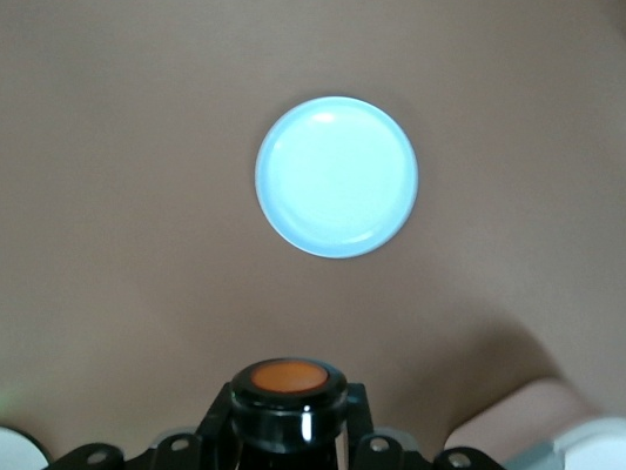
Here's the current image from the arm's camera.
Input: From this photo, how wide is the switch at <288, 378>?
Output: Measured across, the switch at <288, 378> comes to 3.2 cm.
